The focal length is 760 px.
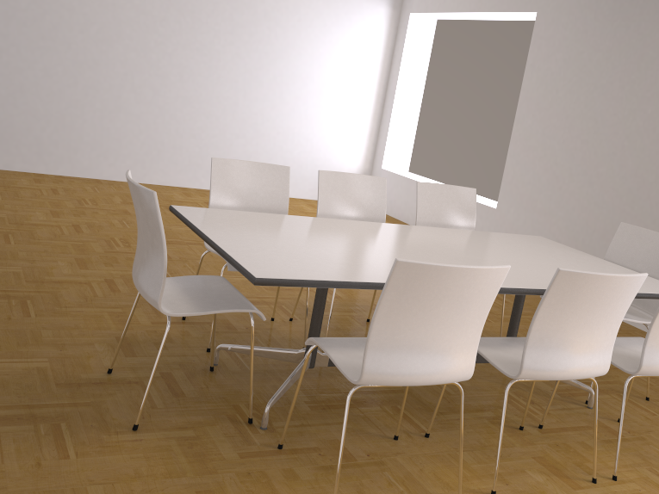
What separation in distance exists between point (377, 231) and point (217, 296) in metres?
1.09

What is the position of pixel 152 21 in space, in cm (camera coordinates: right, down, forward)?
(-189, -240, 809)

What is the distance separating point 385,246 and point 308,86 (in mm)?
5747

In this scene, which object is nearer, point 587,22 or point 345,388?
point 345,388

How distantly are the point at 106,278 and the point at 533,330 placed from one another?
2.94 meters

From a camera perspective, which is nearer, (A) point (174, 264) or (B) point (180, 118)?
(A) point (174, 264)

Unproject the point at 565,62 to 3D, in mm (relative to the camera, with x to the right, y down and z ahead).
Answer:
(2132, -1667, 6751)

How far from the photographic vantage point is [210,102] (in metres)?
8.60

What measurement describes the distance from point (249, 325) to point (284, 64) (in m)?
5.11

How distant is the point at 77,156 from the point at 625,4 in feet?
18.4

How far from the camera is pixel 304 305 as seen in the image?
501 cm

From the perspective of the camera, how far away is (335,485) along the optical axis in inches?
104

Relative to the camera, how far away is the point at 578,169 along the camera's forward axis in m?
6.56

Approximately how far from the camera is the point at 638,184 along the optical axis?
598cm

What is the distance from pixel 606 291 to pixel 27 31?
6.65 m

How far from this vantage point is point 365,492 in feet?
9.35

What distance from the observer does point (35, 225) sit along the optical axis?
231 inches

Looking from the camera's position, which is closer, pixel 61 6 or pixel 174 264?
pixel 174 264

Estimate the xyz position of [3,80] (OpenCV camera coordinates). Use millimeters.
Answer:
(-3245, -1664, 7643)

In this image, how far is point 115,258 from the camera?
17.5 feet

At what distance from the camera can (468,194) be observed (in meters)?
5.03

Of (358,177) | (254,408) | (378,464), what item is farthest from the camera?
(358,177)

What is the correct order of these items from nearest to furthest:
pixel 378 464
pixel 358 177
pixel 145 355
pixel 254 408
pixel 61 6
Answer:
pixel 378 464 < pixel 254 408 < pixel 145 355 < pixel 358 177 < pixel 61 6
